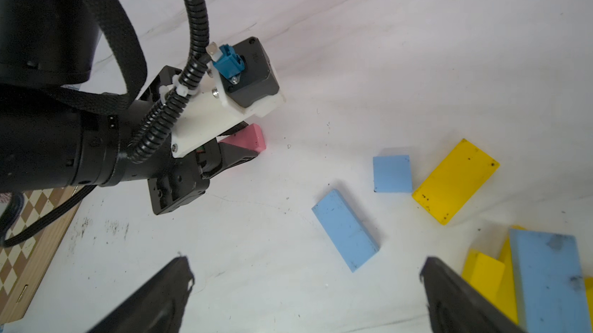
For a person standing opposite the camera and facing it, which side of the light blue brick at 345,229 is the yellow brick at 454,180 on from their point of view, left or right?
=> left
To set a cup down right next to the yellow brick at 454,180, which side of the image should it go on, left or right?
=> right
